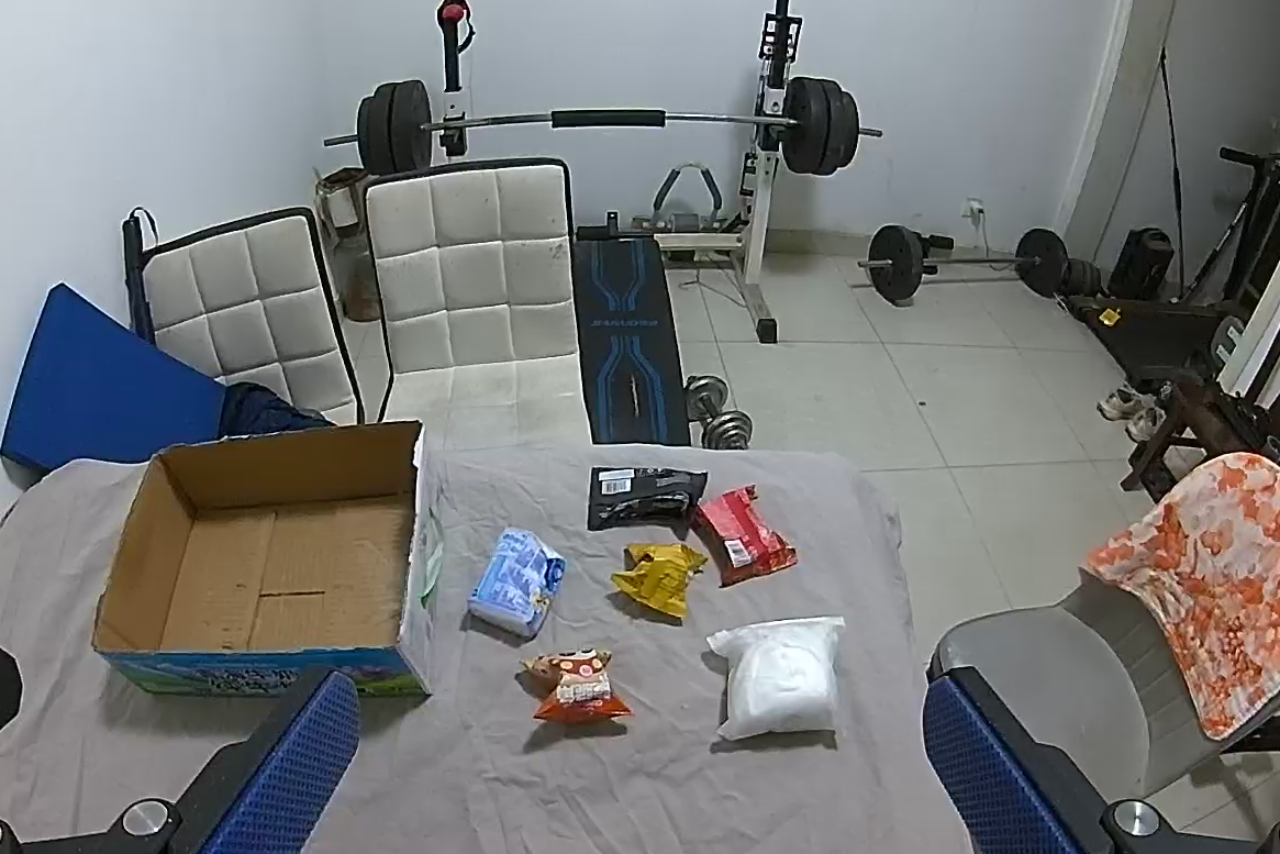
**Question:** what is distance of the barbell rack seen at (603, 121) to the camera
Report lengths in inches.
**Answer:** 69.7 in.

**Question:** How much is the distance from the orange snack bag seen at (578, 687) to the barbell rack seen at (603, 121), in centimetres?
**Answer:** 171.8 cm.

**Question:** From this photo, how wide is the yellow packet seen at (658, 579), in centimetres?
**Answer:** 6.5 cm.

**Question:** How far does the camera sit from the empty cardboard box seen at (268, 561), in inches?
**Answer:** 25.9 in.

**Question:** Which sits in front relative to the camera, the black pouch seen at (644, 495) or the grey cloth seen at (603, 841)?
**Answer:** The grey cloth.

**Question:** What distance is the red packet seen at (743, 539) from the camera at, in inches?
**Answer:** 26.5 in.

